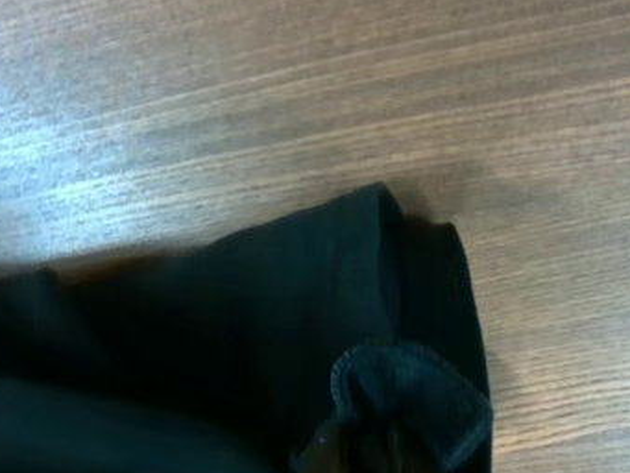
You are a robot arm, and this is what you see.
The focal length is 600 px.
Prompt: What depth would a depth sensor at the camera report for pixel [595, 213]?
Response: 8.7 inches

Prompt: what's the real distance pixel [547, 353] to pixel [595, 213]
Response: 2.4 inches

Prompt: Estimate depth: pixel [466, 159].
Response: 8.9 inches

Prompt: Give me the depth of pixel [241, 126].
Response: 9.4 inches

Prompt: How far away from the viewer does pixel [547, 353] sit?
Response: 9.2 inches

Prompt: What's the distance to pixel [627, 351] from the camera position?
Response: 9.0 inches

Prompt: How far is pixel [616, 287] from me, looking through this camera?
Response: 8.9 inches

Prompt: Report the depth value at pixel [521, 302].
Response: 9.2 inches

